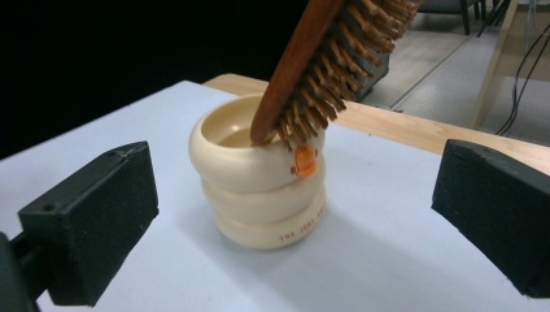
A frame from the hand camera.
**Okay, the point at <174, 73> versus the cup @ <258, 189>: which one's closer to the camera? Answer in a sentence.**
Comparing how far the point at <174, 73> and the cup @ <258, 189> are from the camera, the nearer is the cup @ <258, 189>.

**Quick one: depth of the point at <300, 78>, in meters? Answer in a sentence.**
The point at <300, 78> sits 0.14m from the camera.

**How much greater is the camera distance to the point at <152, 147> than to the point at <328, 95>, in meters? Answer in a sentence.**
The point at <152, 147> is more remote from the camera than the point at <328, 95> by 0.25m.

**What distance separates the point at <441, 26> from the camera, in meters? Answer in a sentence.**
Seen from the camera, the point at <441, 26> lies at a depth of 3.00m.

